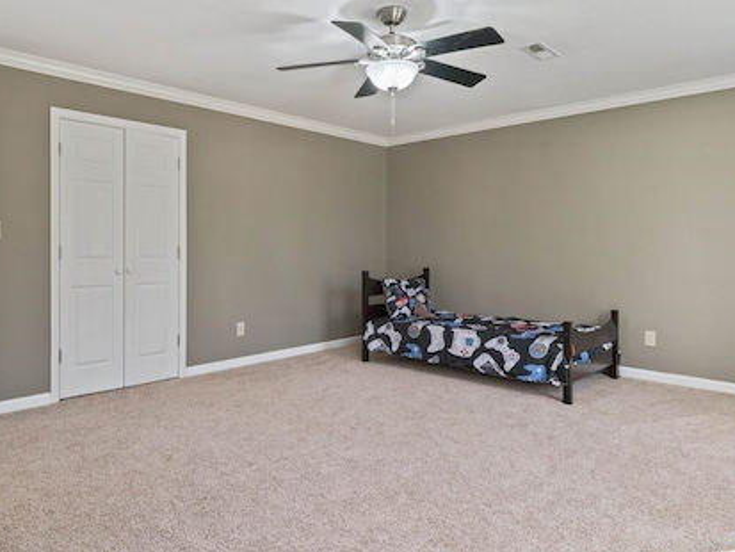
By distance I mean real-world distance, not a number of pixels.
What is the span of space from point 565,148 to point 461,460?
335 cm

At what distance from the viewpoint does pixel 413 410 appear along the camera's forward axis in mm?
3848

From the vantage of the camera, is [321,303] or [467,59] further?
[321,303]

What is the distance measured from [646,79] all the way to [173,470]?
4290 mm

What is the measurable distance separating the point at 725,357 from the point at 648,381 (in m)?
0.59

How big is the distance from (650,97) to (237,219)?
377 centimetres

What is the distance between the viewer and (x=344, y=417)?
3.68 m

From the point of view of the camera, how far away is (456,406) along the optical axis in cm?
395

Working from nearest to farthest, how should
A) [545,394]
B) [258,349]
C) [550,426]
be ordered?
[550,426] → [545,394] → [258,349]

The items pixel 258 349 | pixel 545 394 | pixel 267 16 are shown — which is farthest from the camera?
pixel 258 349

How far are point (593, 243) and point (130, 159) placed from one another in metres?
4.07

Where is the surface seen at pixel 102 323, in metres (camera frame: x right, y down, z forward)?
(-2.07, 0.36, 4.22)

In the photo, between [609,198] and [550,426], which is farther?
[609,198]

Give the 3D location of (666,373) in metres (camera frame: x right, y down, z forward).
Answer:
(2.49, 0.80, 4.65)

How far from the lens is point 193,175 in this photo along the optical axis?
473cm

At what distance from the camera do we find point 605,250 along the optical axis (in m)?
4.94

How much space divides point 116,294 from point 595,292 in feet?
13.5

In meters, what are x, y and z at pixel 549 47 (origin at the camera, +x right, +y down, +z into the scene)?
(1.18, -1.49, 3.52)

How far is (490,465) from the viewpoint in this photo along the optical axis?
2.93 m

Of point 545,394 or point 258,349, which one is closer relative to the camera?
point 545,394

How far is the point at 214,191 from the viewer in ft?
16.1

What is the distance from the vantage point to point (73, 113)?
3968 mm

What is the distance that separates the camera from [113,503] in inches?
97.5
